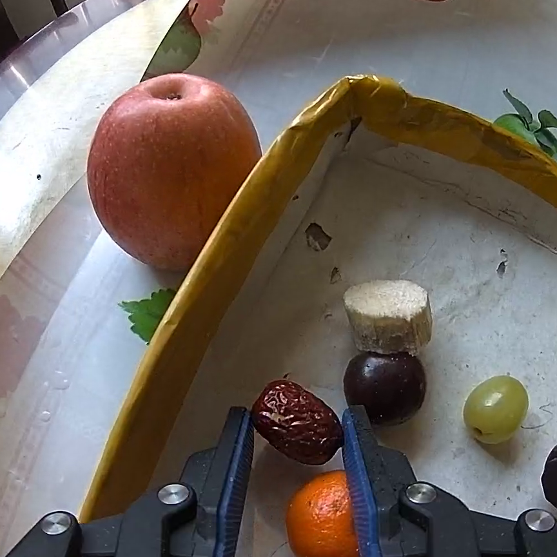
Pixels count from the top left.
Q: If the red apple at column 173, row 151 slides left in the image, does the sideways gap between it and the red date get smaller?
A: No
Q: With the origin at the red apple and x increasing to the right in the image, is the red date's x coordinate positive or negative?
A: Positive
